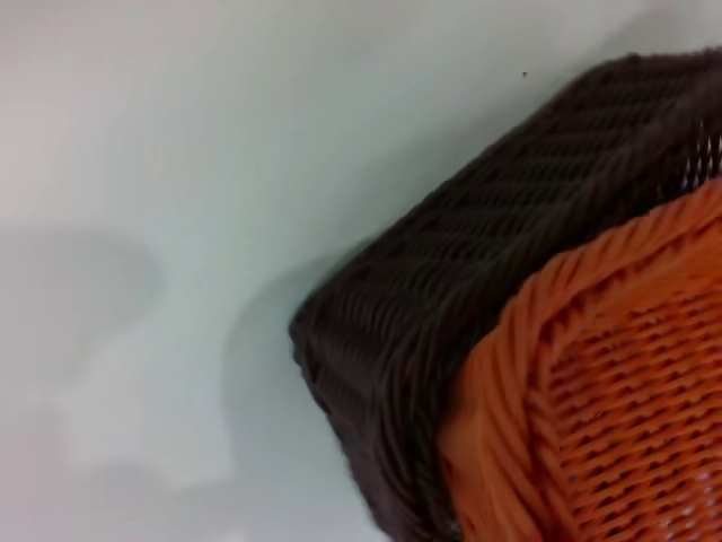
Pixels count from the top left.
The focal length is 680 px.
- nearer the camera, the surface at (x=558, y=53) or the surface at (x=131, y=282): The surface at (x=131, y=282)
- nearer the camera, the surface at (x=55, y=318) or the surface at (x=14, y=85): The surface at (x=14, y=85)
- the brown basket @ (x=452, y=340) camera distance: 8.4 in
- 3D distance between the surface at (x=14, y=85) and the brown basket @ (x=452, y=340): 6.1 in
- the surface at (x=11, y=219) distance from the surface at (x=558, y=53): 10.1 in
